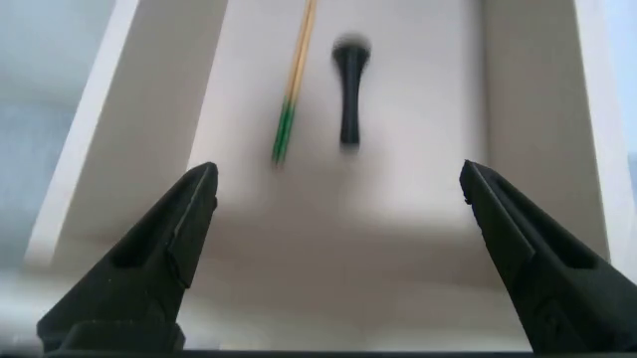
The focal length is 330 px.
What's the range from the camera to the surface at column 91, row 164?
A: 120mm
B: 235mm
C: 61mm

B: 235mm

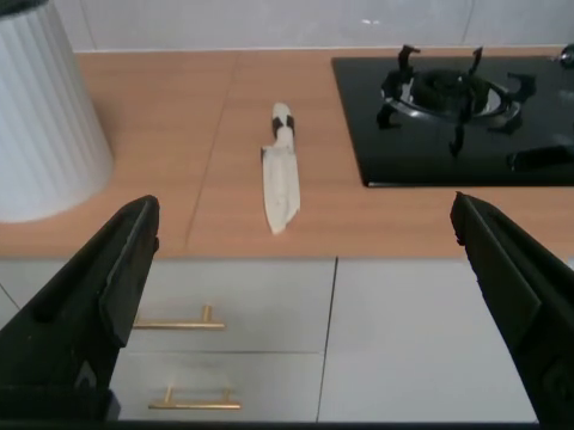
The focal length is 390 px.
What's the range from the camera to the surface at column 144, row 126?
A: 286mm
B: 574mm

B: 574mm

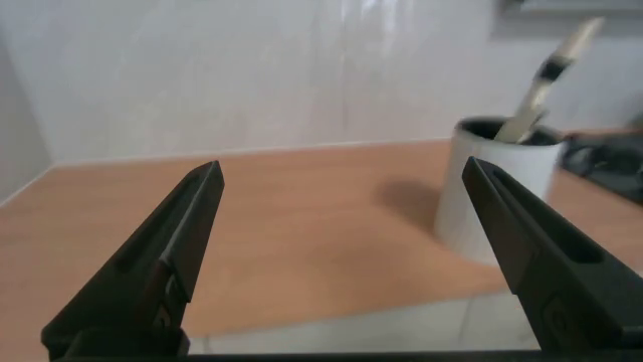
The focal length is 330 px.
What's the range from the camera to the surface at column 157, row 189?
A: 740mm
B: 1221mm

A: 740mm

